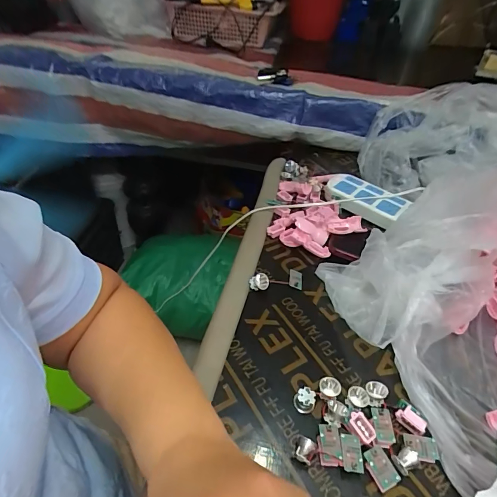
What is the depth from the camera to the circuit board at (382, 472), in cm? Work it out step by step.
Edge pixels: (368, 449), (393, 487)
Real span across the view ≈ 4.4 cm
Span in pixels = √((393 - 368)² + (487 - 449)²) = 45 px
Focal length ≈ 360 px
Distance = focal length × real span / span in pixels = 360 × 4.4 / 45 = 35.2 cm
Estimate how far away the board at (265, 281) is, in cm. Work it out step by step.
Edge pixels: (249, 280), (302, 279)
Real span across the view ≈ 7.5 cm
Span in pixels = √((302 - 249)² + (280 - 279)²) = 53 px
Distance = focal length × real span / span in pixels = 360 × 7.5 / 53 = 50.9 cm
